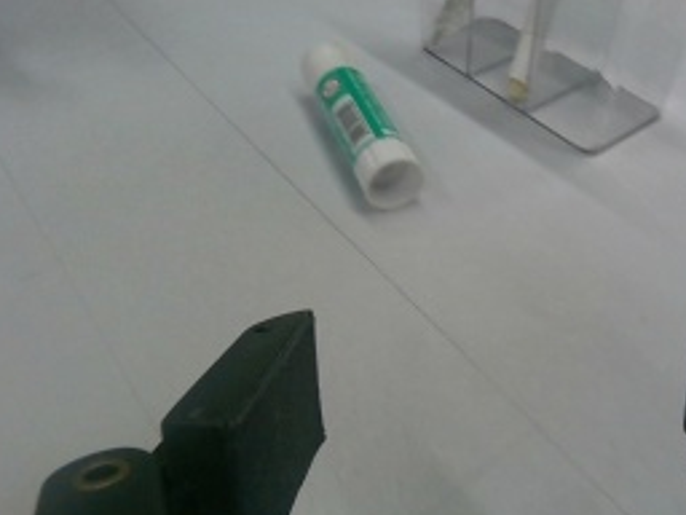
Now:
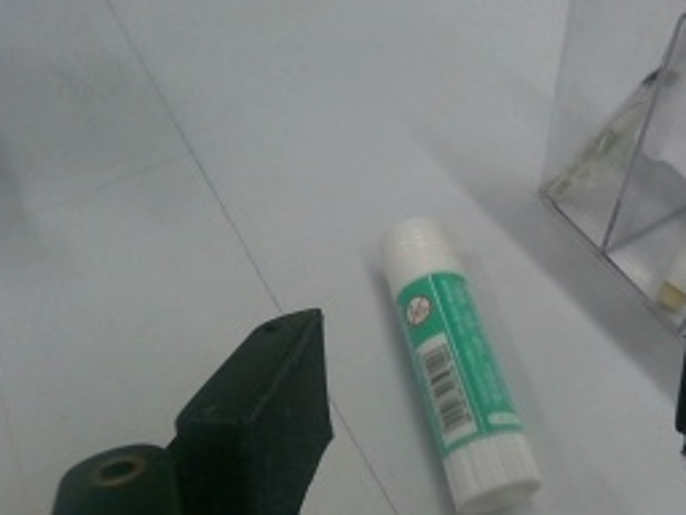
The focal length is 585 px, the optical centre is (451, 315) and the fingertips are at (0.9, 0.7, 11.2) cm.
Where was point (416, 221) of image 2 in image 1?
[324, 45]
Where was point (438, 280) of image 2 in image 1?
[343, 70]
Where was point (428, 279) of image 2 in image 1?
[336, 70]
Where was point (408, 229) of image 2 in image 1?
[318, 48]
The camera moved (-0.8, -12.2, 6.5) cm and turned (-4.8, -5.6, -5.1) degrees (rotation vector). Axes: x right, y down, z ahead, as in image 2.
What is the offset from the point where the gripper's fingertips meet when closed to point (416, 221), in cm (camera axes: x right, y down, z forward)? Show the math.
In image 1: (324, 45)
Lens distortion: small
Corrected for the turn = (324, 45) rotated by (4.8, 5.6, 5.1) degrees = (406, -21)
Disparity in y = -21 - 221 = -242 px
Pixels from centre = -21 - 315 = -336 px
Depth = (focal length · move down - pixels from centre · move ahead) / disparity = (585 · (-12.2) - (-336) · 6.5) / (-242) = (-7137 - (-2184)) / (-242) = -4953 / (-242) = 20.5 cm
Right of the camera = (x - centre x) · depth / focal length = (416 - 451) · 20.5 / 585 = -1.2 cm
Down from the camera = (y - centre y) · depth / focal length = (221 - 315) · 20.5 / 585 = -3.3 cm
From the fingertips = (right, down, depth) - fingertips = (-1.2, -3.3, 20.5) - (0.9, 0.7, 11.2) = (-2.1, -4.0, 9.3) cm
If I closed now, would that point be between the fingertips? no
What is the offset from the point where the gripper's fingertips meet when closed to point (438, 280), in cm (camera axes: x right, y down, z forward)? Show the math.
In image 1: (343, 70)
Lens distortion: small
Corrected for the turn = (343, 70) rotated by (4.8, 5.6, 5.1) degrees = (423, 7)
Disparity in y = 7 - 280 = -273 px
Pixels from centre = 7 - 315 = -308 px
Depth = (focal length · move down - pixels from centre · move ahead) / disparity = (585 · (-12.2) - (-308) · 6.5) / (-273) = (-7137 - (-2002)) / (-273) = -5135 / (-273) = 18.8 cm
Right of the camera = (x - centre x) · depth / focal length = (438 - 451) · 18.8 / 585 = -0.4 cm
Down from the camera = (y - centre y) · depth / focal length = (280 - 315) · 18.8 / 585 = -1.1 cm
From the fingertips = (right, down, depth) - fingertips = (-0.4, -1.1, 18.8) - (0.9, 0.7, 11.2) = (-1.3, -1.8, 7.6) cm
If I closed now, would that point be between the fingertips? no
